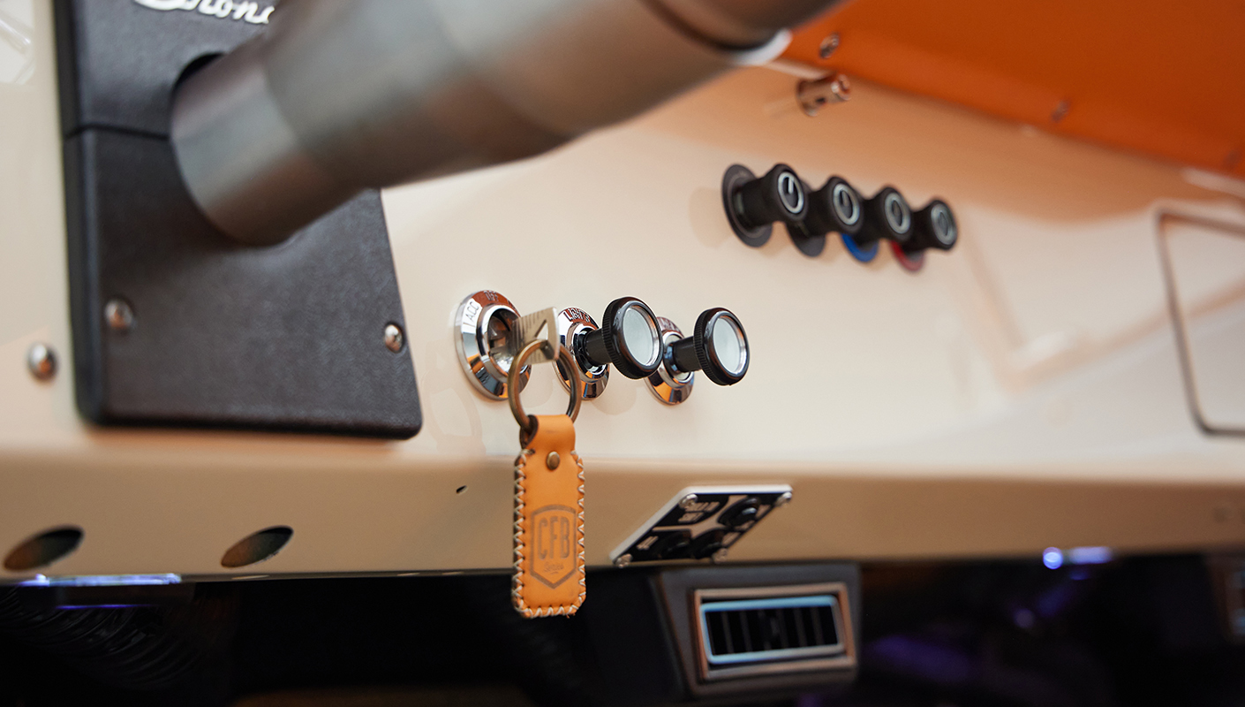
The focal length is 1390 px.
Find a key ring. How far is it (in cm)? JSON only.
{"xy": [515, 387], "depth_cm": 52.5}
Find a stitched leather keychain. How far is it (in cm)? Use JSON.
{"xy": [548, 501], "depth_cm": 52.4}
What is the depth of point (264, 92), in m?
0.443
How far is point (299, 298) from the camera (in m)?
0.495
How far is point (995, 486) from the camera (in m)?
0.779
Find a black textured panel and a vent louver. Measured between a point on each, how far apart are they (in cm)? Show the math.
Black textured panel: at (227, 307), depth ~ 47.4 cm
Vent louver: at (772, 630), depth ~ 71.9 cm
Gap in the image plane ~ 26.5 cm
Depth gap = 71.9 - 47.4 = 24.5 cm
Straight-line distance = sqrt(gap in the image plane**2 + depth gap**2) = sqrt(26.5**2 + 24.5**2) = 36.1 cm
